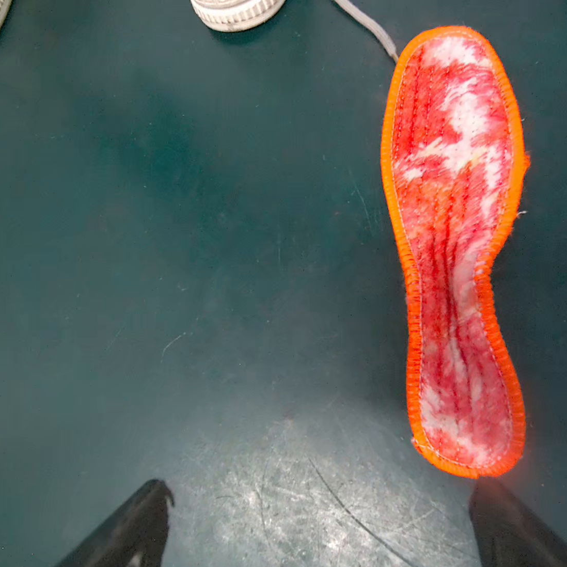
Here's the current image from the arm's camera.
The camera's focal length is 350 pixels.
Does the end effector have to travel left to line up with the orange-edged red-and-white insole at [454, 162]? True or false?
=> false
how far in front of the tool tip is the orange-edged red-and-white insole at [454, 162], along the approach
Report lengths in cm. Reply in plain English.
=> 14.8 centimetres along the approach axis.
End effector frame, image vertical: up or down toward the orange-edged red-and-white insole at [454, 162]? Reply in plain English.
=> Up, in the camera frame.
